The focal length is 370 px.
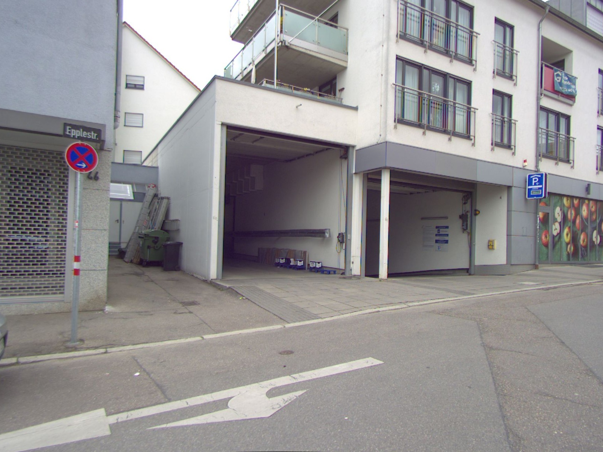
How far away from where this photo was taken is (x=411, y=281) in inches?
451

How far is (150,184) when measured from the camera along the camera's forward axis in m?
16.4

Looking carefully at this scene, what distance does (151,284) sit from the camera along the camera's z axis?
32.3ft

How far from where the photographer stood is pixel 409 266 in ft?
66.0

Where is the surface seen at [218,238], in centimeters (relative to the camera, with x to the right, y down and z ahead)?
(-250, 36, 1105)

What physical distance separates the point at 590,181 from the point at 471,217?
7455mm

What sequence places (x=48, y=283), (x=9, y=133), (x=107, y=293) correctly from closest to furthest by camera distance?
(x=9, y=133) → (x=48, y=283) → (x=107, y=293)

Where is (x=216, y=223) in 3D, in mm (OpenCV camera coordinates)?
(-2566, -65, 11045)

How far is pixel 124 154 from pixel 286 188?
16.4 m

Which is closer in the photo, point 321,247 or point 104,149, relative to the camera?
point 104,149

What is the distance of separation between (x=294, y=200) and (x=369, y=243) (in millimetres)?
7624

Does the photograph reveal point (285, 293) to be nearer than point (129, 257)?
Yes

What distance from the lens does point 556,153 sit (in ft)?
58.8

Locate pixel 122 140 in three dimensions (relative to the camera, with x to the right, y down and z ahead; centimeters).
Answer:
(-1359, -620, 2747)

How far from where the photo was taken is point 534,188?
15.8 metres

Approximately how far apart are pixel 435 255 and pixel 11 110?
17.6 metres

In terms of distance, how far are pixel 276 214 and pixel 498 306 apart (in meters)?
12.1

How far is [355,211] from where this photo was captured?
537 inches

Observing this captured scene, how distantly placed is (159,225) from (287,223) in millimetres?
5902

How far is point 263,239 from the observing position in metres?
19.7

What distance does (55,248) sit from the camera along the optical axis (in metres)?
7.94

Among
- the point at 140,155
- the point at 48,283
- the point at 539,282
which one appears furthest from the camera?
the point at 140,155

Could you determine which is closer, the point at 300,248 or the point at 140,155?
the point at 300,248
